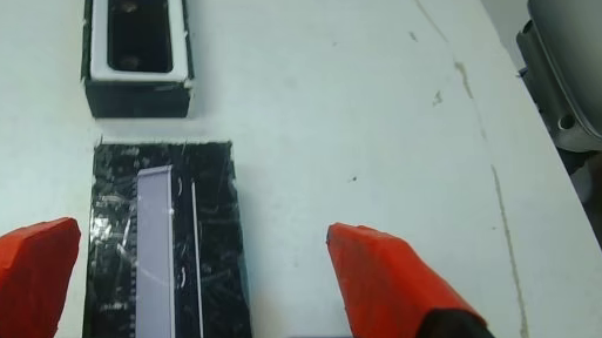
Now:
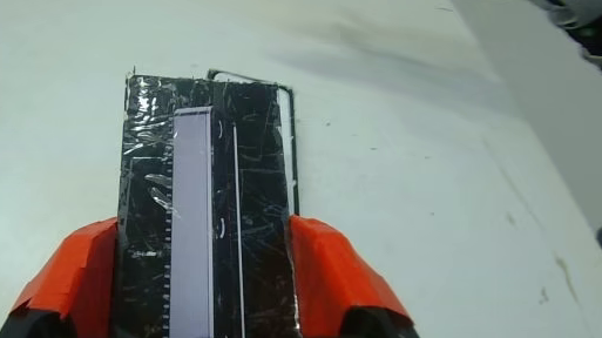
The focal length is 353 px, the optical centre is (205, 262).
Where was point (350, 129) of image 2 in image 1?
out of view
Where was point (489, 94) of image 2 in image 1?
out of view
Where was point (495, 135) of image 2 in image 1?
out of view
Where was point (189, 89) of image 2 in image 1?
moved
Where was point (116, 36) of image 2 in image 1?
out of view
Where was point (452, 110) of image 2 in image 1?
out of view
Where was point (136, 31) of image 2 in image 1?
out of view
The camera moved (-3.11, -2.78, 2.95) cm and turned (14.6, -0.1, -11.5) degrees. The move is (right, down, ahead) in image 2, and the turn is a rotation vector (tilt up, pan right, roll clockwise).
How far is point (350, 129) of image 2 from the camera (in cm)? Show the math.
Same point in image 1: out of view, so can't triangulate
Depth ≈ 22.4 cm
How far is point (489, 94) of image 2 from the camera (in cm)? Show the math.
Same point in image 1: out of view, so can't triangulate
Depth ≈ 28.2 cm
